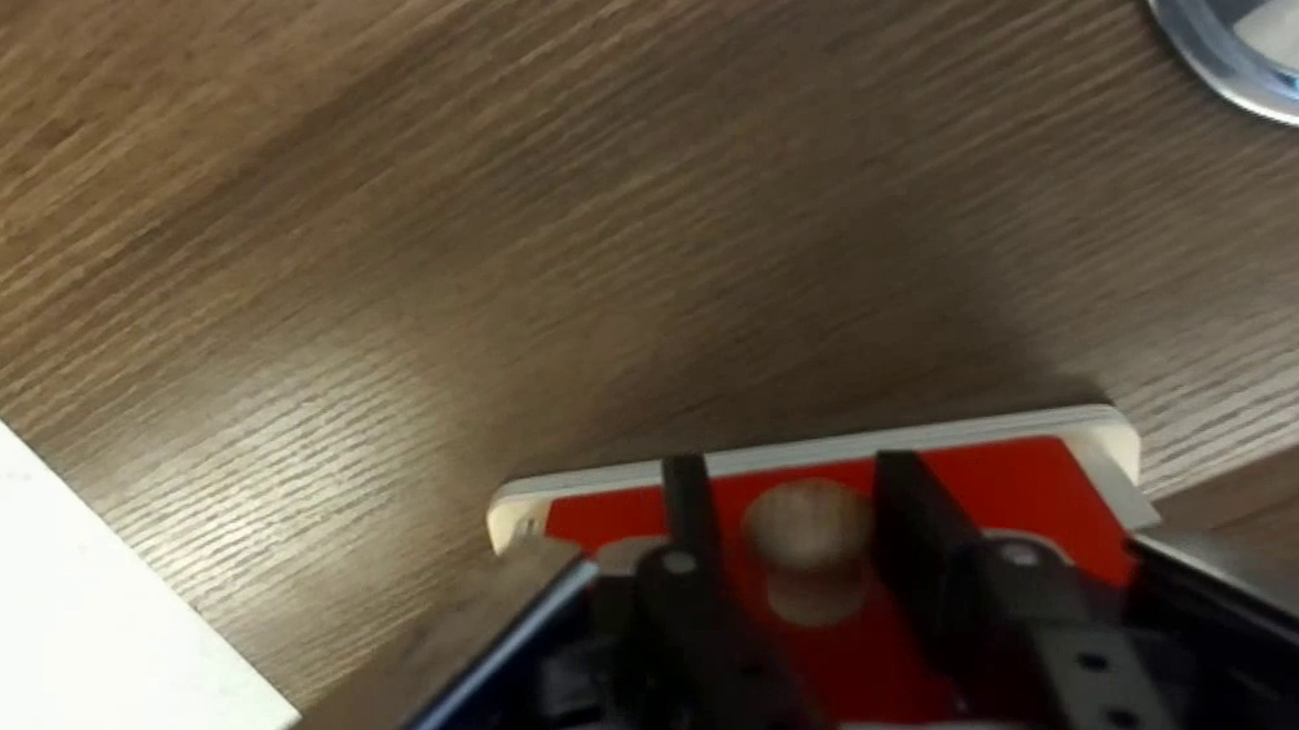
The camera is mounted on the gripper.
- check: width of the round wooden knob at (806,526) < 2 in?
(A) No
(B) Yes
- B
